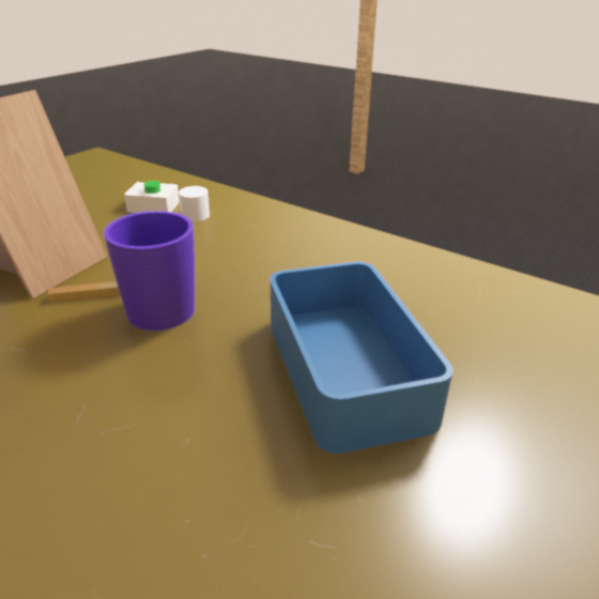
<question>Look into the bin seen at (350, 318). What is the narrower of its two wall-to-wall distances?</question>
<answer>about 11 centimetres</answer>
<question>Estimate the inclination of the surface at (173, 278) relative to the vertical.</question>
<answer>about 4°</answer>
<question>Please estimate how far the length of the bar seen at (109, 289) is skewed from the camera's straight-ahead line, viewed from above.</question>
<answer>about 77°</answer>
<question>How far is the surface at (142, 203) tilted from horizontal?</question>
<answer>about 90°</answer>
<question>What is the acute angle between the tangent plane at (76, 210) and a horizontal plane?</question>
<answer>about 72°</answer>
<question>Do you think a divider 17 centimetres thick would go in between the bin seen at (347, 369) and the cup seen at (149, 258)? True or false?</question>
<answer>false</answer>
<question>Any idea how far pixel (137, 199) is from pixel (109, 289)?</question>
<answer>about 25 centimetres</answer>
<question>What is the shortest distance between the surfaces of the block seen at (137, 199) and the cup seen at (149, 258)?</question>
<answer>about 24 centimetres</answer>
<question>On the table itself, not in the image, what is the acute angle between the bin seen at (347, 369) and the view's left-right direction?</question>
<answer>about 75°</answer>
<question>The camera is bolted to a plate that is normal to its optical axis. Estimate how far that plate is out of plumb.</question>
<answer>about 33°</answer>
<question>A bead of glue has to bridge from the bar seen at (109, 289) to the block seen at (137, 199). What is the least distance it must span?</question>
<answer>about 23 centimetres</answer>
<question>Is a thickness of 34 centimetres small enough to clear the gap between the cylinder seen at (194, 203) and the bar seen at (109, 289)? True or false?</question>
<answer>false</answer>
